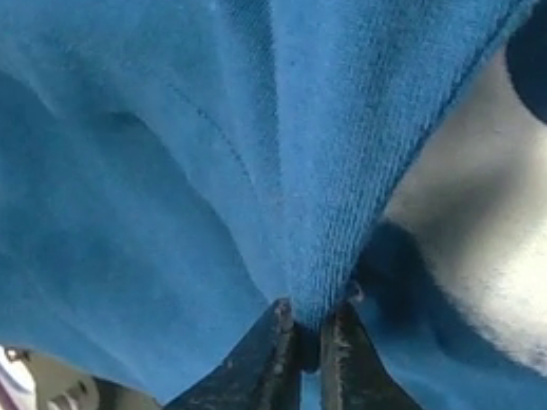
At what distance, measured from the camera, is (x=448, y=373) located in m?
0.156

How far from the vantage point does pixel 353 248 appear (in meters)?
0.133

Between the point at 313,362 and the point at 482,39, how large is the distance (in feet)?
0.212

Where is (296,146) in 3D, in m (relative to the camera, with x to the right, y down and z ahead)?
(0.004, -0.009, 0.136)

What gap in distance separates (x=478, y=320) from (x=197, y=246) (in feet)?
0.246

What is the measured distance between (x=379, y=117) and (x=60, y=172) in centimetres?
14.2

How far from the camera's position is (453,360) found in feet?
0.510

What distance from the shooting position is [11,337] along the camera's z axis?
10.98 inches

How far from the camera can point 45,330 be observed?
0.265 metres

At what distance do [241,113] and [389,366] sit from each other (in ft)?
0.219

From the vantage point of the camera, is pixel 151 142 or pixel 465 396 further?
pixel 151 142

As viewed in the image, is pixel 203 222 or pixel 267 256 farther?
pixel 203 222

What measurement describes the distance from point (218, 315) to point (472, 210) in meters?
0.078

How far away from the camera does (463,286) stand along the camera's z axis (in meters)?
0.151

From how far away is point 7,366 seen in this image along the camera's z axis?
0.447 m

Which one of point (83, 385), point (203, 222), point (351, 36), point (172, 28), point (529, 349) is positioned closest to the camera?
point (351, 36)

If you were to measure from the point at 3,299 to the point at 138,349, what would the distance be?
0.071 m

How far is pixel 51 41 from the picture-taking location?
0.192 meters

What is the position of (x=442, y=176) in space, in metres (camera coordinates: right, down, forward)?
(0.030, -0.005, 0.145)

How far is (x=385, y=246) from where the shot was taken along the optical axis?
162 mm

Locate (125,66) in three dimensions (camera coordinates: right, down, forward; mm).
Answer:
(-31, -30, 182)

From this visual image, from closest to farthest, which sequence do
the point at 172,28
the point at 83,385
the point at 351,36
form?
the point at 351,36 → the point at 172,28 → the point at 83,385

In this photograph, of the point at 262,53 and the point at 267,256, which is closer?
the point at 262,53
